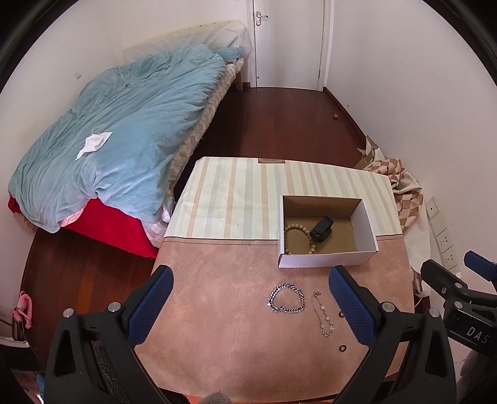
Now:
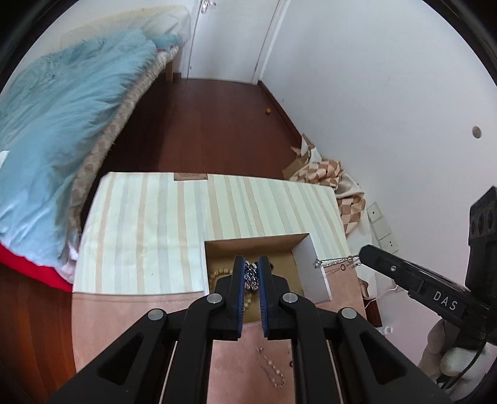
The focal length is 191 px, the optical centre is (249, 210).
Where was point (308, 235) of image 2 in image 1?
[361, 200]
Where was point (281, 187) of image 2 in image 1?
[344, 172]
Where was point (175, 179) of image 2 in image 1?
[259, 162]
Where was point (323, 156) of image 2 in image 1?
[386, 156]
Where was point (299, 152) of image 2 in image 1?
[364, 152]
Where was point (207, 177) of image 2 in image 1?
[284, 162]
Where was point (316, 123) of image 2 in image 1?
[379, 125]
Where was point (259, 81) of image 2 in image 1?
[324, 88]
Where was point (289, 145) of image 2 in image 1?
[356, 147]
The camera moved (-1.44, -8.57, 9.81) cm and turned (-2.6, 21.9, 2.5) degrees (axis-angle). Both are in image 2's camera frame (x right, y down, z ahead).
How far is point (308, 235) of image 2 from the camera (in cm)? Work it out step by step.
Same point in image 1: (361, 200)
Lens distortion: too large to triangulate
Estimated depth ≈ 30.8 cm
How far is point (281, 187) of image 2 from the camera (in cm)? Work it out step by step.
Same point in image 1: (344, 172)
Lens distortion: too large to triangulate
Estimated depth ≈ 45.1 cm
